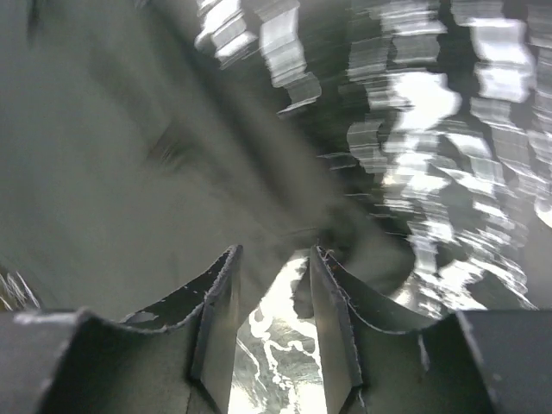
- Tell me if the surface at (272,178) is nearer to the camera than 170 millimetres. Return JSON.
- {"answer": false}
- Tell me which of the surface at (467,285) and the surface at (30,74) is more distant from the lens. Return JSON.
- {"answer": "surface at (30,74)"}
- How far does the surface at (274,78) lie from the point of view of this shot, in millimeters? Return JSON.
- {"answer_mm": 260}
- Need depth of the surface at (399,247) from the camera. (Unit: millimeters) Return JSON.
- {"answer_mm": 270}
- What's the camera depth reading for the surface at (210,329), in millimeters? Return JSON.
- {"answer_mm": 79}
- what depth is the surface at (332,14) at
(Unit: millimeters) Return JSON.
- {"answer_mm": 238}
- how far is the surface at (272,178) from the surface at (210,329) in real life
(Unit: millimeters) Return JSON.
- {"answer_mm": 210}
